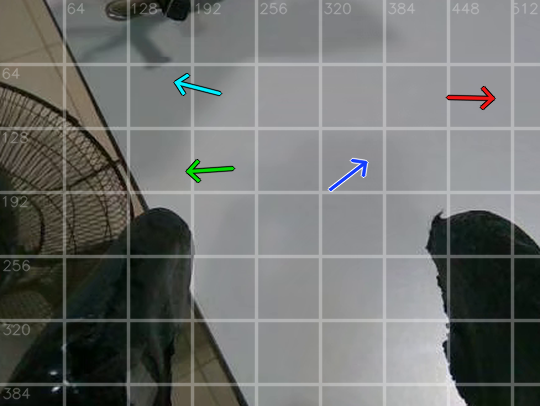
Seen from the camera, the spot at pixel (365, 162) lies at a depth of 30.5 cm.
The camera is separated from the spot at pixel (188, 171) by 31.1 cm.
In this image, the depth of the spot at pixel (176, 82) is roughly 34.9 cm.
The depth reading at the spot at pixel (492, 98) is 32.2 cm.
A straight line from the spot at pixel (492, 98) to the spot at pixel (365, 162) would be 9.9 cm long.
